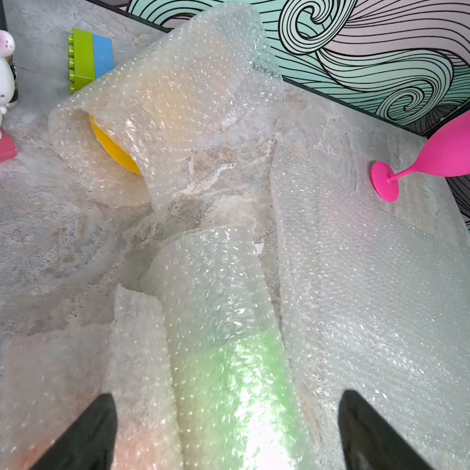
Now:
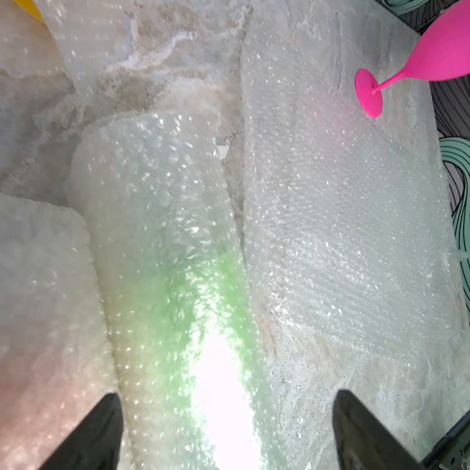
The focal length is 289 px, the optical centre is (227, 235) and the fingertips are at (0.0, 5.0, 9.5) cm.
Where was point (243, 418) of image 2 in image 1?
out of view
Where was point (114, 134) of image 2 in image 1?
[184, 245]
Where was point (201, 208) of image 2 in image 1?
[245, 294]
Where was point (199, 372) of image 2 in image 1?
[249, 434]
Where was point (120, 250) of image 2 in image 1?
[186, 328]
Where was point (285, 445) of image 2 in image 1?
out of view
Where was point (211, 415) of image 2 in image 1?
out of view
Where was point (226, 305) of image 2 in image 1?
[269, 373]
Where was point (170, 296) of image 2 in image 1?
[224, 364]
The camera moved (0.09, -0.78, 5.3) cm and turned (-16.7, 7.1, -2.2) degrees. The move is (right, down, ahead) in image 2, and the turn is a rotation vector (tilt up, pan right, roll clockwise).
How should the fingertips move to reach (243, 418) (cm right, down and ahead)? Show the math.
Same point in image 1: out of view, so can't triangulate
Depth by eye ≈ 17.2 cm
Right of the camera ≈ 1.0 cm
Down from the camera ≈ 10.2 cm
From the fingertips = (right, down, depth) - fingertips = (1.0, 10.2, 17.2) - (0.0, 5.0, 9.5) = (1.0, 5.2, 7.7) cm
Between the fingers? no
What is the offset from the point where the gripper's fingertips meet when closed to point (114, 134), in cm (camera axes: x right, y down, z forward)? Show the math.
Same point in image 1: (184, 245)
Lens distortion: small
With the camera's turn undone = (184, 245) rotated by (16.7, -7.1, 2.2) degrees = (145, 156)
Shift in x = 145 - 114 = 31 px
Pixels from centre = 145 - 227 = -82 px
Depth = (focal length × move right - pixels from centre × move ahead) / shift = (289 × 0.09 - (-82) × 5.3) / 31 = (26.01 - (-434.6)) / 31 = 460.61 / 31 = 14.9 cm
Right of the camera ≈ -5.8 cm
Down from the camera ≈ -4.9 cm
From the fingertips = (right, down, depth) - fingertips = (-5.8, -4.9, 14.9) - (0.0, 5.0, 9.5) = (-5.8, -9.9, 5.4) cm
Between the fingers? no
